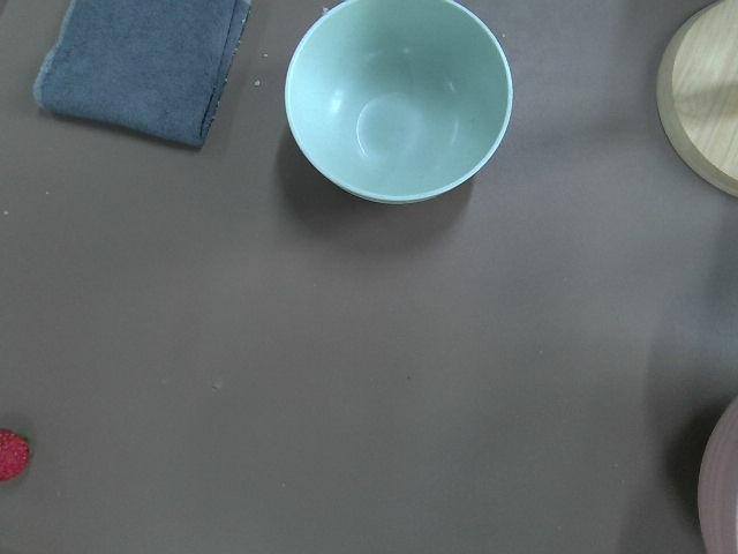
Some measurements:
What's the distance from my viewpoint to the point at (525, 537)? 33.0 centimeters
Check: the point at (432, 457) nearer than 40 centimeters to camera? Yes
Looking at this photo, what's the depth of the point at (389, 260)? 35.8 centimeters
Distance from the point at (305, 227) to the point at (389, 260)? 6.1 centimeters
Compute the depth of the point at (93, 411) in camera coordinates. 34.8 centimeters
